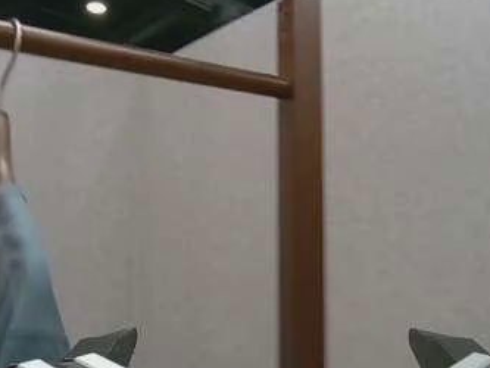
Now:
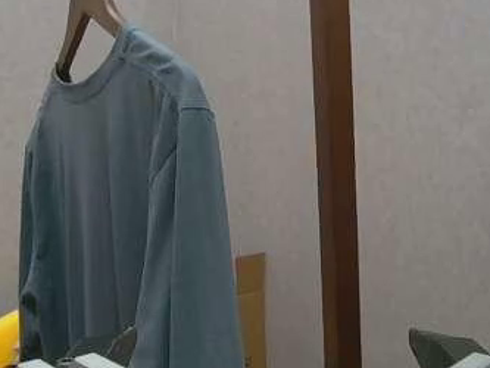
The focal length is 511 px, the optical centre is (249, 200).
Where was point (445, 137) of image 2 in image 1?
[418, 308]
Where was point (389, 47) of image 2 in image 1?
[358, 207]
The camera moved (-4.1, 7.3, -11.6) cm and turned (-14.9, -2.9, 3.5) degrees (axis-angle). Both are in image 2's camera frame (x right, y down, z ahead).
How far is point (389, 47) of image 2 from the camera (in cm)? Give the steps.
Same point in image 1: (358, 207)
Lens distortion: small
Corrected for the turn = (358, 207) rotated by (14.9, 2.9, -3.5) degrees = (386, 63)
Disparity in y = 63 - 47 = 16 px
Pixels from centre = 63 - 200 = -137 px
Depth = (focal length · move down - pixels from centre · move ahead) / disparity = (511 · 7.3 - (-137) · (-11.6)) / 16 = (3730.3 - 1589.2) / 16 = 2141.1 / 16 = 133.8 cm
